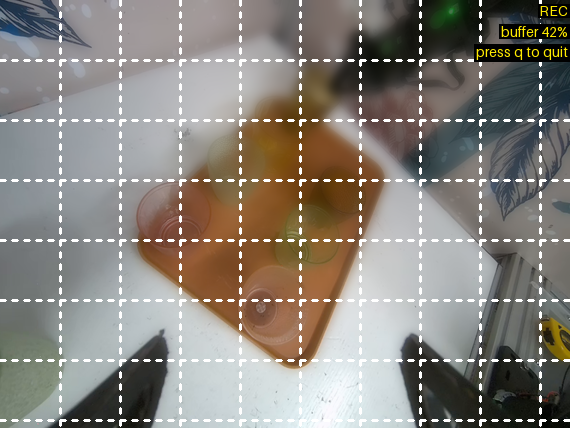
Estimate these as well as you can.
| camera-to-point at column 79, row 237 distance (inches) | 11.6 |
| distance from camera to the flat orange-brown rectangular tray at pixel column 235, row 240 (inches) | 13.6 |
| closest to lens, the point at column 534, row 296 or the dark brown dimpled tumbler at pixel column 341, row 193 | dark brown dimpled tumbler at pixel column 341, row 193 |
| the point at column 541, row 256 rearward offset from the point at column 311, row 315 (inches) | 6.2 |
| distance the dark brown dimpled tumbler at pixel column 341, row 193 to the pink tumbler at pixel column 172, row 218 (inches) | 9.1 |
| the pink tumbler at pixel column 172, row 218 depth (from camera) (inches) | 12.7 |
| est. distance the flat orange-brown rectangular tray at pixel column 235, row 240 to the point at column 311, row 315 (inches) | 5.7 |
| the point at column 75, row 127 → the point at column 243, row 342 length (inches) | 14.6 |
